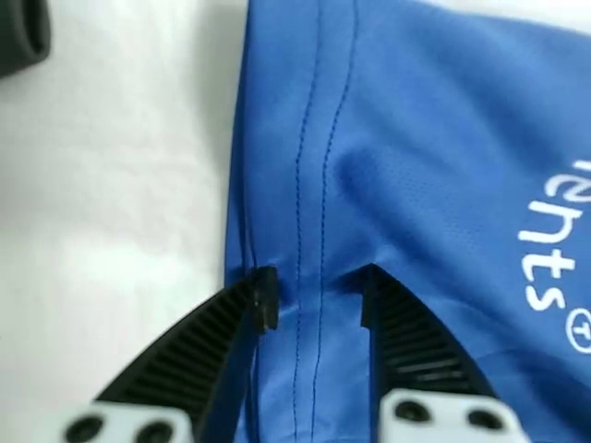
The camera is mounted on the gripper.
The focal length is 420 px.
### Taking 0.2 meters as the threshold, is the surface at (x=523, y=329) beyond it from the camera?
No.

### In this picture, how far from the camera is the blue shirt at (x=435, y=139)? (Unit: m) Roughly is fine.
Roughly 0.11 meters from the viewpoint.

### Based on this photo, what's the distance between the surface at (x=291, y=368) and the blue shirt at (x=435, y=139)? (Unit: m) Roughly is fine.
About 0.09 meters apart.

